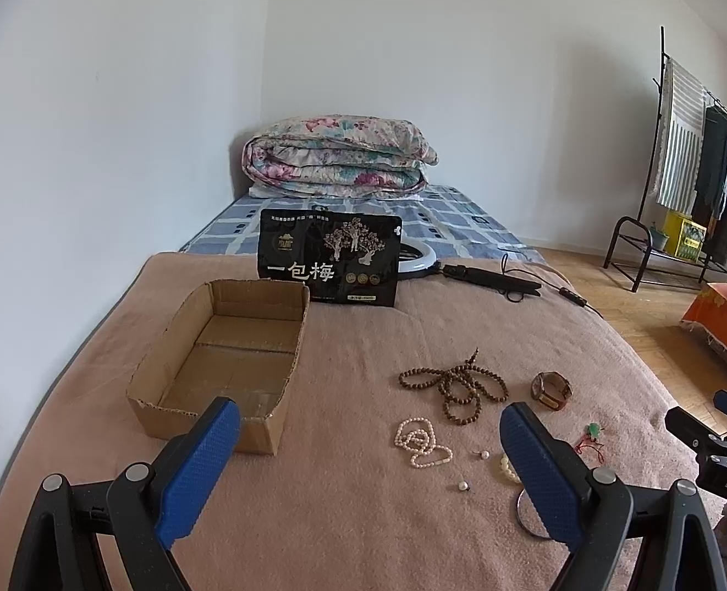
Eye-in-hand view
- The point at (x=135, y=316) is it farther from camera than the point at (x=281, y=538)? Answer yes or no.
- Yes
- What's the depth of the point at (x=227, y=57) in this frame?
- 0.903 meters
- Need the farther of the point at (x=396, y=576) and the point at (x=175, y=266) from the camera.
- The point at (x=175, y=266)
